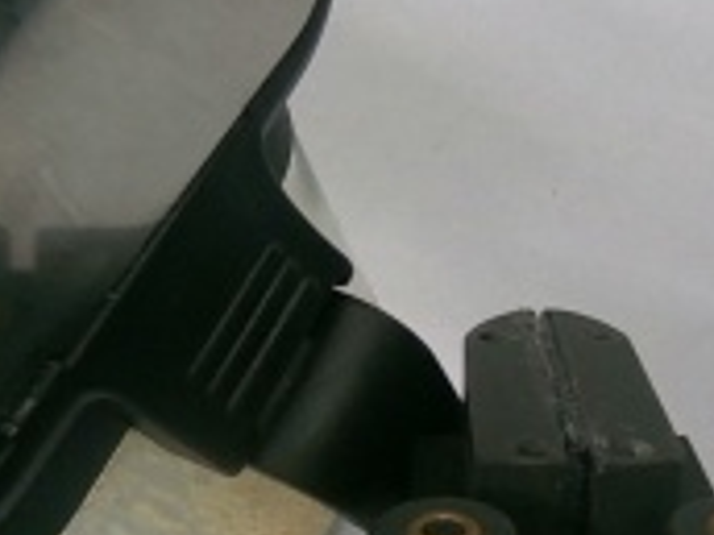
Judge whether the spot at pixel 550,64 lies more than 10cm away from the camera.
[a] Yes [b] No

[a] Yes

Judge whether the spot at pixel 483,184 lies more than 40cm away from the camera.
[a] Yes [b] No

[b] No

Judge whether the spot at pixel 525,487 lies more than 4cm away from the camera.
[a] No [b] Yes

[b] Yes

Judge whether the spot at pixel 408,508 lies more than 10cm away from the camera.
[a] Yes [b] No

[b] No

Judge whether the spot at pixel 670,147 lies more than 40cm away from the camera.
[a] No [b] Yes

[a] No

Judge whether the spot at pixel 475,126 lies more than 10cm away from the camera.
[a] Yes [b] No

[a] Yes

